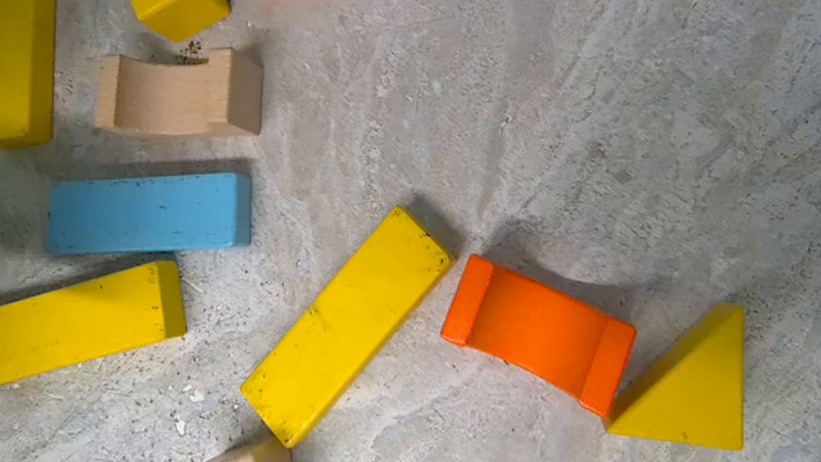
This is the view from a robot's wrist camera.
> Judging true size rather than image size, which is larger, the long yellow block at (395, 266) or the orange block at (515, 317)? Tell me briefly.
the long yellow block
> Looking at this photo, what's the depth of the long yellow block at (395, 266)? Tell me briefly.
Close to 24.4 centimetres.
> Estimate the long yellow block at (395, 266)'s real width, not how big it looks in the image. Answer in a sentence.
It measures about 3.0 centimetres.
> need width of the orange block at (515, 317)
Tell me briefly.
roughly 2.8 centimetres
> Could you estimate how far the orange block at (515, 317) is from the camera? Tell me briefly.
Somewhere near 23.1 centimetres.
